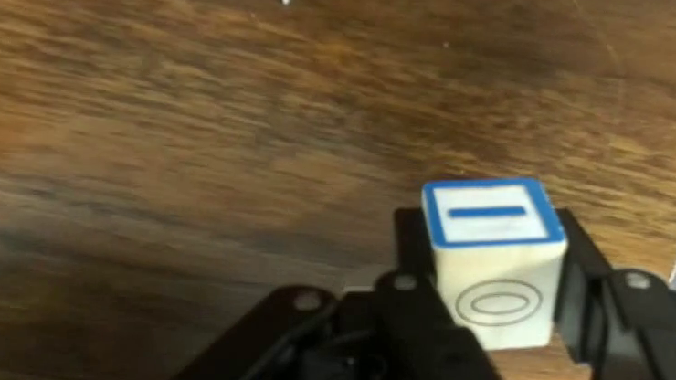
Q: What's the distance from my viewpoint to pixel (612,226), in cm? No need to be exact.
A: 20 cm from the camera.
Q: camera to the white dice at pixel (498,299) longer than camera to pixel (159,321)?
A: Nope.
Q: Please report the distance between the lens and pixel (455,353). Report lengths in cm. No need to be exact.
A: Around 10 cm.
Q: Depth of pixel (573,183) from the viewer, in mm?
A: 192 mm, roughly.
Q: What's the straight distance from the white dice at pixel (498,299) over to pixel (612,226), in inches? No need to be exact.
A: About 3 in apart.
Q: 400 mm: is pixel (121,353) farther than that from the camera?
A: Nope.
